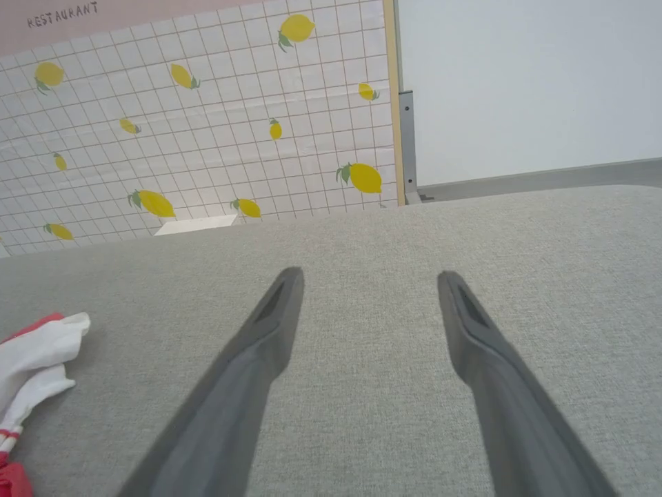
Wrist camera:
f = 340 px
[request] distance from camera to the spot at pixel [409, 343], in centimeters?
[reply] about 22.6 cm
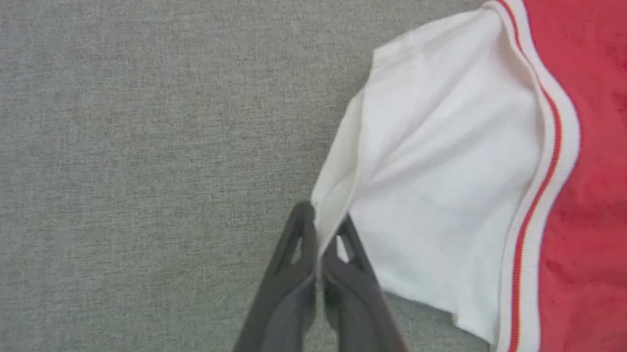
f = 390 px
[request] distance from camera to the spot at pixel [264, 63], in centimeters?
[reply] about 17.7 cm
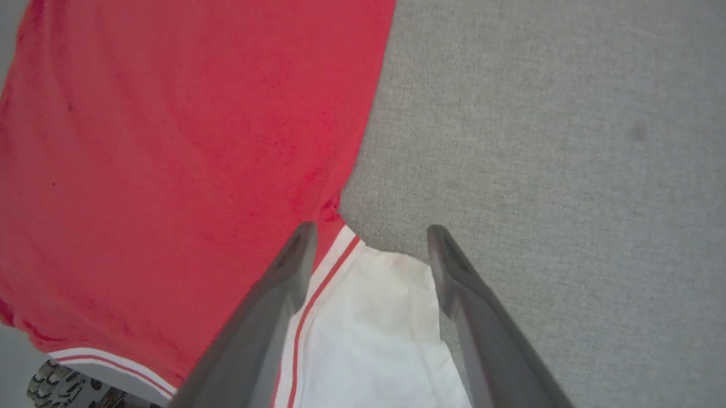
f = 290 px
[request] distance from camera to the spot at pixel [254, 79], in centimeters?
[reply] about 18.7 cm
